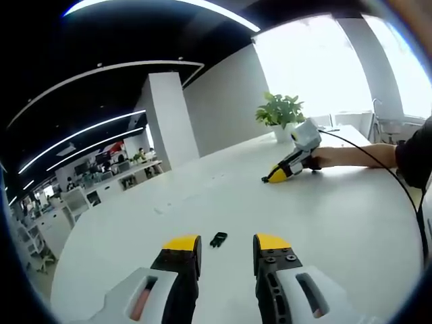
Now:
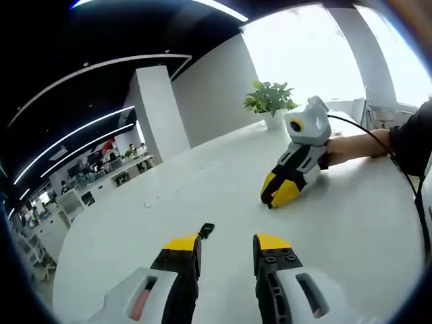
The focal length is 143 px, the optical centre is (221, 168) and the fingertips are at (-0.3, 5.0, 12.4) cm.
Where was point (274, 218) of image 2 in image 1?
[281, 224]
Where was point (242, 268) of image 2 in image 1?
[244, 271]
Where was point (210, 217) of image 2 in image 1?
[222, 226]
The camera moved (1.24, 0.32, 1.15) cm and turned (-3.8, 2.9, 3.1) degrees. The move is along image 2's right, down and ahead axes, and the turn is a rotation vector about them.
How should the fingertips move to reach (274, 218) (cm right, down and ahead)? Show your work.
Match in image 1: (281, 224)
Lens distortion: too large to triangulate
Depth ≈ 19.4 cm
Right of the camera ≈ 8.0 cm
Down from the camera ≈ 7.5 cm
From the fingertips = (right, down, depth) - fingertips = (8.0, 7.5, 19.4) - (-0.3, 5.0, 12.4) = (8.3, 2.5, 7.0) cm
Between the fingers? no
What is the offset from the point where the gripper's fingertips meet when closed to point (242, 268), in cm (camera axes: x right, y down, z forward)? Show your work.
Match in image 1: (244, 271)
Lens distortion: too large to triangulate
Depth ≈ 13.3 cm
Right of the camera ≈ 2.4 cm
Down from the camera ≈ 11.5 cm
From the fingertips = (right, down, depth) - fingertips = (2.4, 11.5, 13.3) - (-0.3, 5.0, 12.4) = (2.7, 6.5, 0.9) cm
Between the fingers? no
